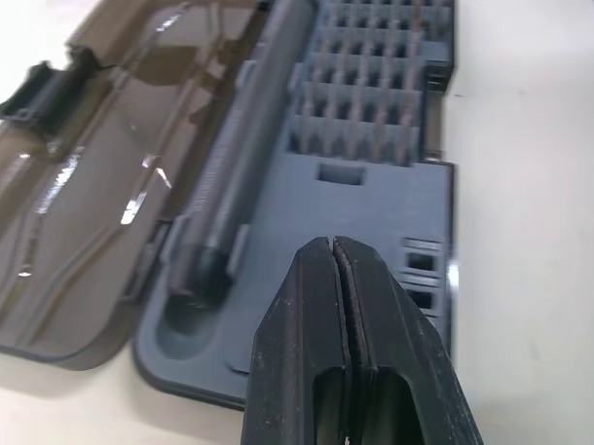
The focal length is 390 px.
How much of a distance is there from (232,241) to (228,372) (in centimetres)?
3.3

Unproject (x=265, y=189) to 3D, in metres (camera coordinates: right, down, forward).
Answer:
(-0.009, -0.010, 0.115)

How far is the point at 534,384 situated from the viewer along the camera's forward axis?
0.303ft

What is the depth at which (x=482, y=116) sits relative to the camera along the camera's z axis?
0.134m

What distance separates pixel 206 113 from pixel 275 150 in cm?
4.2

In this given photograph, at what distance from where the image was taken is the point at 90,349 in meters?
0.102

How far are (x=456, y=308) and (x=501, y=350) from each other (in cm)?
1.4

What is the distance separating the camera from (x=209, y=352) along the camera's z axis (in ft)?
0.298

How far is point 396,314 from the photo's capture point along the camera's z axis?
0.064 m

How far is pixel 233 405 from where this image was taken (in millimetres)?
85

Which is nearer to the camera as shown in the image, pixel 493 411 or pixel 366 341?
pixel 366 341

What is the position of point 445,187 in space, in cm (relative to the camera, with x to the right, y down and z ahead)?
(4.4, -1.0, 11.3)

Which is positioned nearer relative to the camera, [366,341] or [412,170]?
[366,341]

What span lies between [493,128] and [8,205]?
0.170 metres

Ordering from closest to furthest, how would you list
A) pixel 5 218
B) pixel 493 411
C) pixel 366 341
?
pixel 366 341
pixel 493 411
pixel 5 218

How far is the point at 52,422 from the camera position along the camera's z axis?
0.095 metres

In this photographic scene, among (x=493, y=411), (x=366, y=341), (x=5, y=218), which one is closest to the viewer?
(x=366, y=341)

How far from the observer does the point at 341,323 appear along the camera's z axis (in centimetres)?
6.4

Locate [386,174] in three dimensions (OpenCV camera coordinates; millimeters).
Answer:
(27, -14, 116)

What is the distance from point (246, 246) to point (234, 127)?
0.040 m

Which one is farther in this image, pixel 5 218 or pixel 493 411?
pixel 5 218

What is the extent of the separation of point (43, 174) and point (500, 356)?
15.9cm

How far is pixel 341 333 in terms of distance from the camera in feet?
0.204
